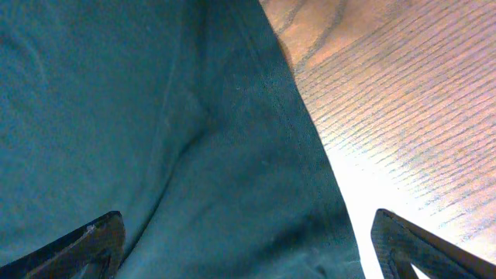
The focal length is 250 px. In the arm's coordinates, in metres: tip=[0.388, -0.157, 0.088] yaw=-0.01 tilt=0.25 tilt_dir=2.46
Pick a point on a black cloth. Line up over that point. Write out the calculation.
Black cloth: at (157, 129)
Going straight down, the gripper lands at: (272, 151)
Gap right in the image ≈ -0.092 m
Gap up in the image ≈ 0.012 m
Image right, in the arm's axes = (cos(yaw), sin(yaw)) = (cos(-0.01), sin(-0.01)) = (1.000, -0.010)
Image up, in the arm's axes = (-sin(yaw), cos(yaw)) = (0.010, 1.000)
Move = gap right · image right + gap up · image up = -0.092 · (1.000, -0.010) + 0.012 · (0.010, 1.000) = (-0.092, 0.013) m
Target = tip + move = (0.388, -0.157) + (-0.092, 0.013) = (0.296, -0.144) m
Length of the move = √((-0.092)² + 0.013²) = 0.093 m
Already lined up (within 0.02 m)? 0.093 ≥ 0.02, so no
